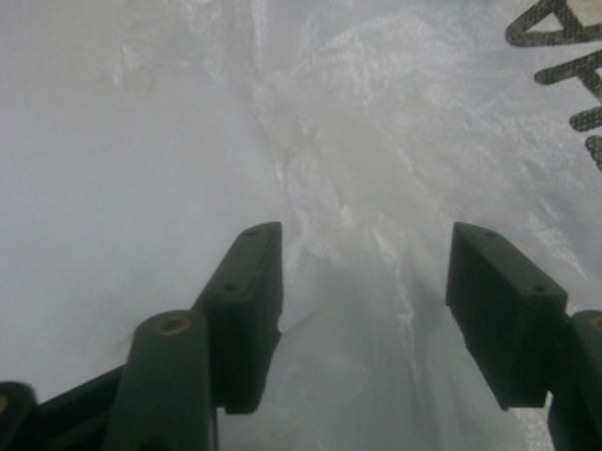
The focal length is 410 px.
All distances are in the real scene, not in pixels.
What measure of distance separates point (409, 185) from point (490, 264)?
0.193 feet

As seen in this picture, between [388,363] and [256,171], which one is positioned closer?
[388,363]

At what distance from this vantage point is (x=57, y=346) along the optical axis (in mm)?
128

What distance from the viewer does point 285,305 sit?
12.2cm

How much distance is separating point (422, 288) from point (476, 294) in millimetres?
28

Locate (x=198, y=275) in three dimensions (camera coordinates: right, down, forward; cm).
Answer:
(-3.2, 1.6, 13.1)

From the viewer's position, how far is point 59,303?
132 mm

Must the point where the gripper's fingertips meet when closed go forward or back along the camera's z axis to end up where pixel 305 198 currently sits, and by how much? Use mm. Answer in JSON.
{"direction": "forward", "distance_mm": 23}

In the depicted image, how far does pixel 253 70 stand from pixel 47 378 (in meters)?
0.122

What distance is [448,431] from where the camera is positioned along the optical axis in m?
0.108

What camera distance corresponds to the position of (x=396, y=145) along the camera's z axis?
138mm

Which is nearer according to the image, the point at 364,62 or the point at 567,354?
the point at 567,354

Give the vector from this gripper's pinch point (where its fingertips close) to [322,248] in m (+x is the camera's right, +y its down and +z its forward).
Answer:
(-0.010, 0.001, 0.016)

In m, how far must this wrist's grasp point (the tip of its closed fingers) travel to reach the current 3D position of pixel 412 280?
0.017

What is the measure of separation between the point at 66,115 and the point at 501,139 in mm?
155

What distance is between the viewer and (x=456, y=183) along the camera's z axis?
5.13 inches

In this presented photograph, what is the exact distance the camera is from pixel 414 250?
12.1cm

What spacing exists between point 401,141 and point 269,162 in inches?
1.80

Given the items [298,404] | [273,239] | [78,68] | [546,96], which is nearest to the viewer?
[273,239]

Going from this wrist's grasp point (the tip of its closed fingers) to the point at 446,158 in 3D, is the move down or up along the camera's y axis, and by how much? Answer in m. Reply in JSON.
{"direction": "up", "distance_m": 0.029}

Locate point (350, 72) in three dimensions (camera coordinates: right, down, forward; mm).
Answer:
(19, -57, 150)

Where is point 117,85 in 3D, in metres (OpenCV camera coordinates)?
(-0.069, -0.053, 0.159)

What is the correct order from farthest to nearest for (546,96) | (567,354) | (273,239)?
(546,96)
(273,239)
(567,354)

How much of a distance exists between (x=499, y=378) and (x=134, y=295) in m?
0.106

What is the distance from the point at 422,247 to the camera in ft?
0.399

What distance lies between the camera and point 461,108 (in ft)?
0.455
